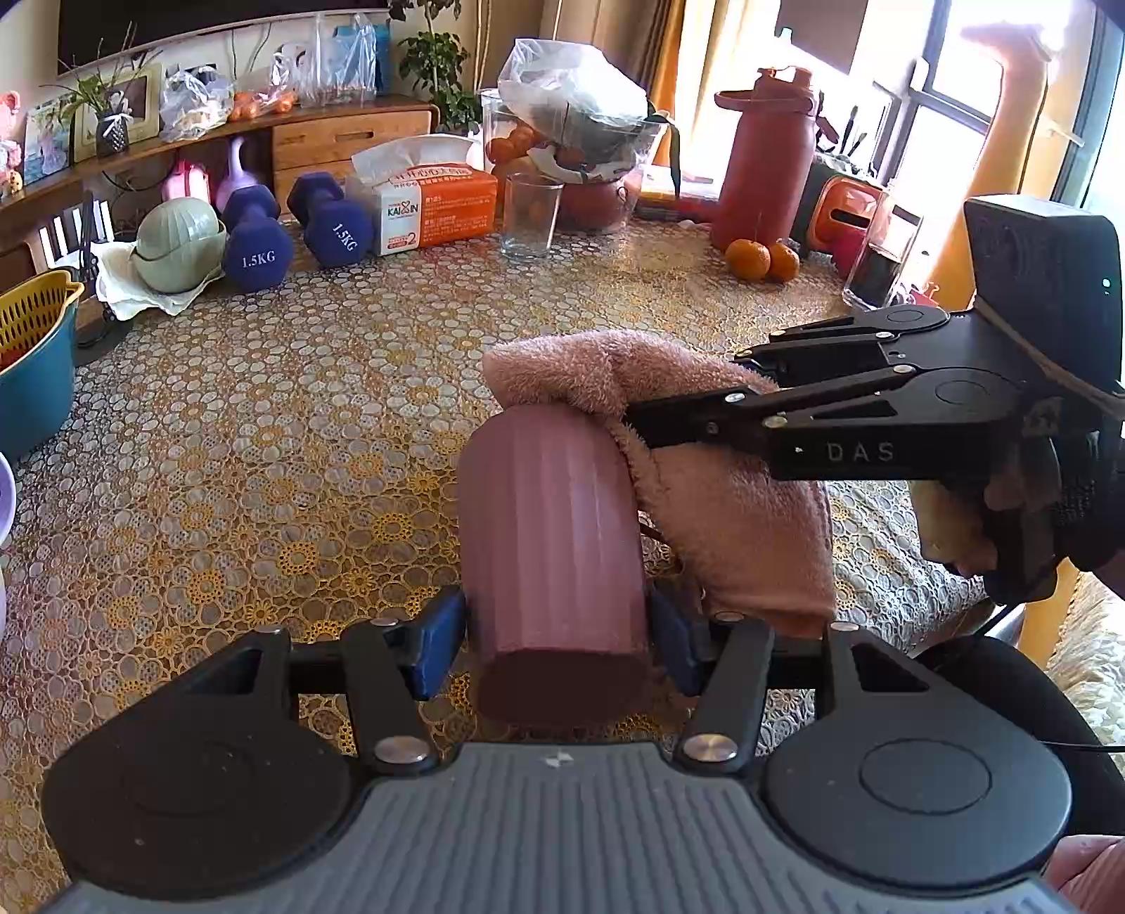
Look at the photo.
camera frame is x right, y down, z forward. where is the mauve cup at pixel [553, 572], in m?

(-0.001, 0.028, 0.139)

